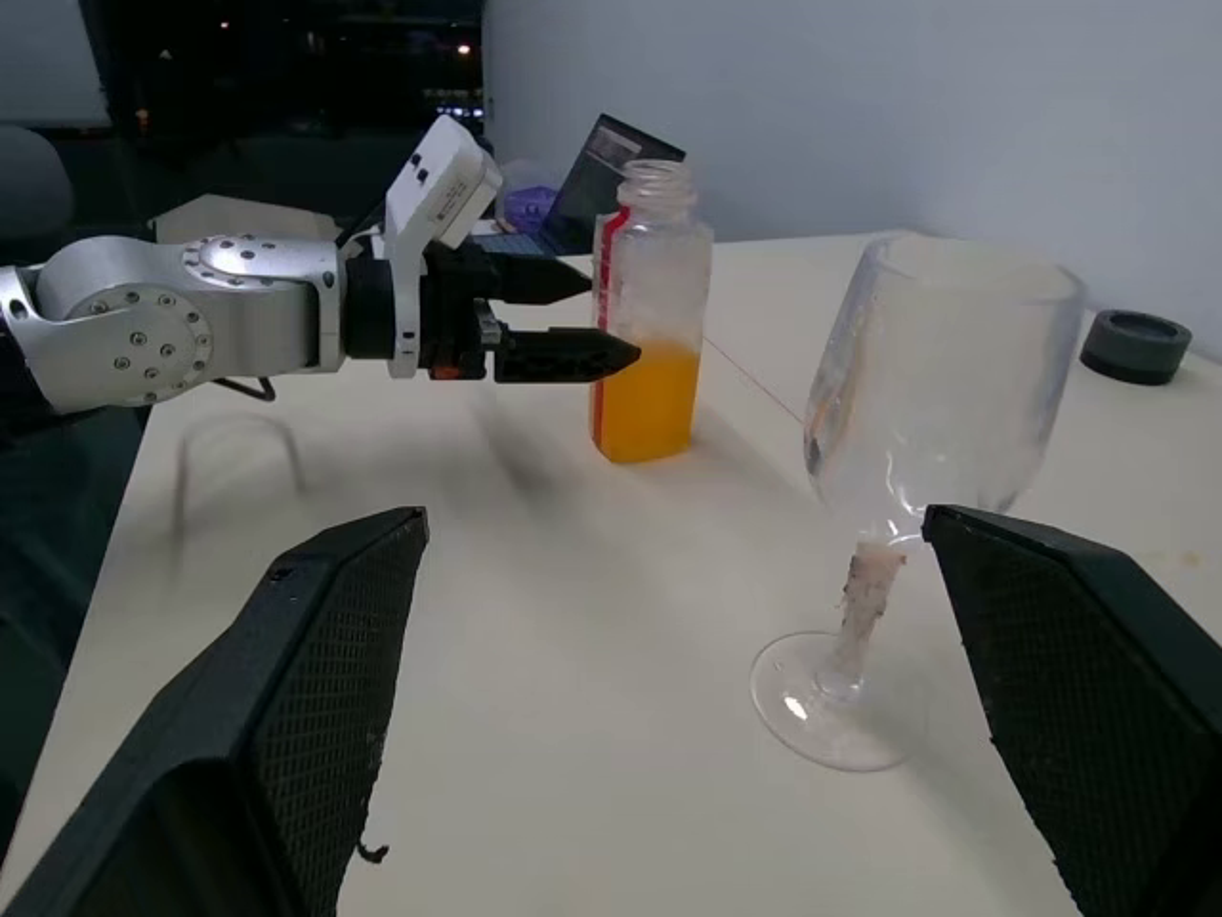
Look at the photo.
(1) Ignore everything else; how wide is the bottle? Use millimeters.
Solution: about 60 mm
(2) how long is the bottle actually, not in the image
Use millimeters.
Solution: about 159 mm
